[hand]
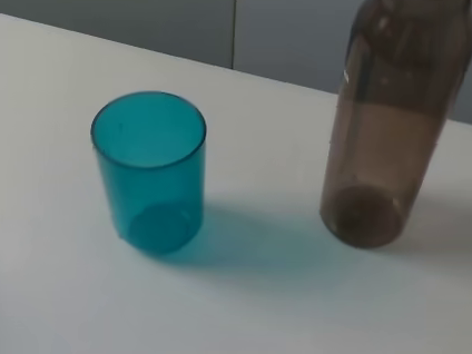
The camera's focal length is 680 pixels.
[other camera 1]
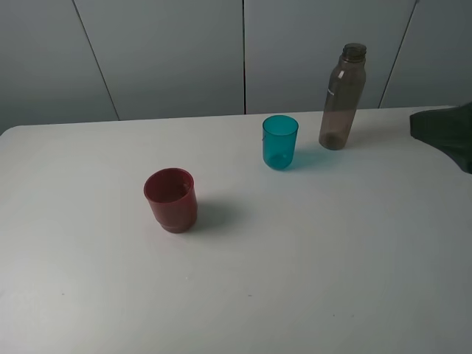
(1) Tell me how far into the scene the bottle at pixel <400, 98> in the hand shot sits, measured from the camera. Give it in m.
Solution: 0.357
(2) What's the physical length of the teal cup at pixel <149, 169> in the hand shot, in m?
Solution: 0.113
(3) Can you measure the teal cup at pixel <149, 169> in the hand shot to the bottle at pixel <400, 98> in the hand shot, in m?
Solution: 0.144
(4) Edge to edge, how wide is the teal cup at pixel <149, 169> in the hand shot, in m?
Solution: 0.065
